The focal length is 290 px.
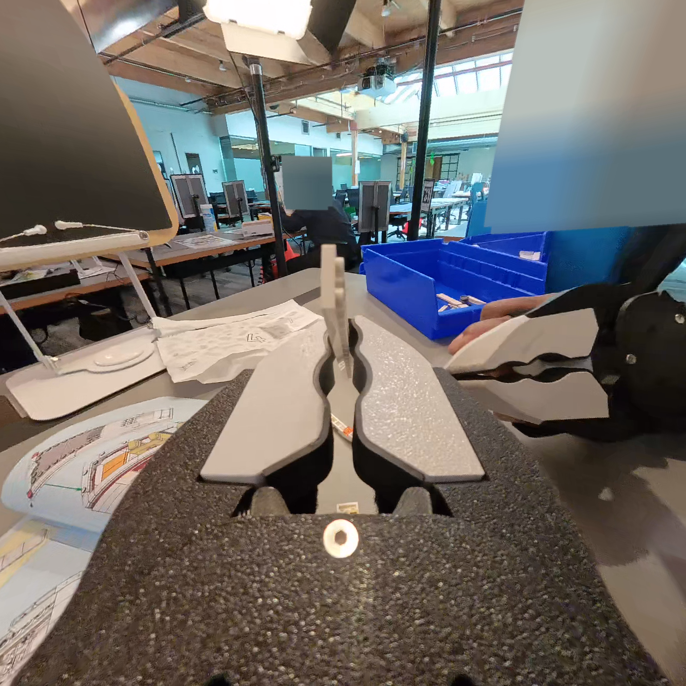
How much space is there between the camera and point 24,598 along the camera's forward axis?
0.578 feet

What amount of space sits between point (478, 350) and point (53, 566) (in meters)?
0.30

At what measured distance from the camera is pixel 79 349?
1.492ft

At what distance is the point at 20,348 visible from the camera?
4.471 feet

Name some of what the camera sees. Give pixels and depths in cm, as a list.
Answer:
- blue bin (408,293): 48.5 cm
- white paper bag (230,337): 46.8 cm
- open instruction booklet (93,463): 20.8 cm
- long cream studded plate (331,282): 6.6 cm
- stand (66,130): 37.7 cm

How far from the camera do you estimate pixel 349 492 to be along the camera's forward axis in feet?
0.78

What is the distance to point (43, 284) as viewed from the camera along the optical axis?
1.22 meters

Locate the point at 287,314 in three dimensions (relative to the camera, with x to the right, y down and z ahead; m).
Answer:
(-0.107, -0.056, 0.556)

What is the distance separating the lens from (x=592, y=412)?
0.16 meters

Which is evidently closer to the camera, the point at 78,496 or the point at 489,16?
the point at 78,496

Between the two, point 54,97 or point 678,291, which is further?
point 678,291

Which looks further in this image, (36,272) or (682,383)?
(36,272)

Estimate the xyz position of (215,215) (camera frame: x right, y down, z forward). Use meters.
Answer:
(-1.560, -1.560, 3.525)

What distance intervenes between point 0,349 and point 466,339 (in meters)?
1.97

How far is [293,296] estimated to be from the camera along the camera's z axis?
66.5 cm

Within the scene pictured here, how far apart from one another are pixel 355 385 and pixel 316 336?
25 mm

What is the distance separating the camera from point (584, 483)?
0.779 feet

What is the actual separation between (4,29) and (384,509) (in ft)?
2.24
